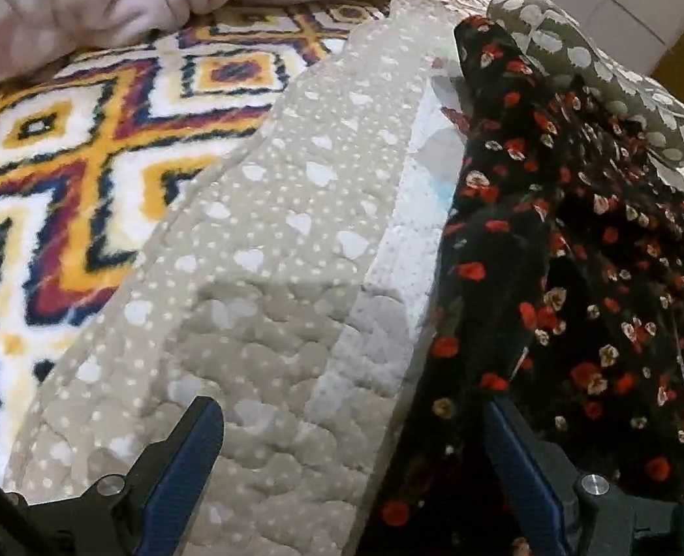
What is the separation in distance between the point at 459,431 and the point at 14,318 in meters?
0.183

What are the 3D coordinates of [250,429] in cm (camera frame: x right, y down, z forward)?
(-3.2, 5.2, 12.9)

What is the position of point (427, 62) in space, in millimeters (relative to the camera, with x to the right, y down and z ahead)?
(83, -217, 355)

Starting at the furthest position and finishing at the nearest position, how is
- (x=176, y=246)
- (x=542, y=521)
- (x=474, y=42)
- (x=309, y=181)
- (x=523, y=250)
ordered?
(x=474, y=42) → (x=309, y=181) → (x=523, y=250) → (x=176, y=246) → (x=542, y=521)

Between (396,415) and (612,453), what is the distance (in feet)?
0.374

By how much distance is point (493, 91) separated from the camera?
0.265 m

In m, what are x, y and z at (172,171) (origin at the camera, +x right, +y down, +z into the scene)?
(-0.087, -0.055, 0.189)

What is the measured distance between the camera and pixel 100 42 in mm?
230

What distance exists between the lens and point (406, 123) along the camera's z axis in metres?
0.265

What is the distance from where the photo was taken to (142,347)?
0.437 feet

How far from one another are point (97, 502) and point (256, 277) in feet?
0.372

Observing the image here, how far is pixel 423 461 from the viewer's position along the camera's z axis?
0.409 ft

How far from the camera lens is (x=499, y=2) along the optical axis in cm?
44.8

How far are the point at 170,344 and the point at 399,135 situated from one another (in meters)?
0.194

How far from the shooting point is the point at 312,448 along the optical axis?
13.2cm

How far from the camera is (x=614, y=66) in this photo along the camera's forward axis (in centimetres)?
43.2

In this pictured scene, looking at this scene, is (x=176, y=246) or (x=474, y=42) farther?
(x=474, y=42)

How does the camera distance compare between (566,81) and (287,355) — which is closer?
(287,355)

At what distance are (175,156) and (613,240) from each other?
301mm

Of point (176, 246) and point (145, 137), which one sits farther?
point (145, 137)

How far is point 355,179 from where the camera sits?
0.215m

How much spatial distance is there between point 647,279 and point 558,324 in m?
0.132

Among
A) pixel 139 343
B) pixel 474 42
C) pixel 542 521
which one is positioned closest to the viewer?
pixel 542 521
